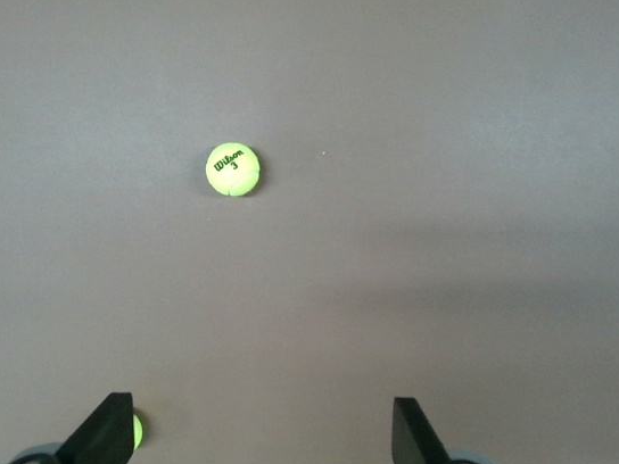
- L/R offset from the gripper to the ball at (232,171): Left by 6.4 cm.
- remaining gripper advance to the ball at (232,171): 40.1 cm.
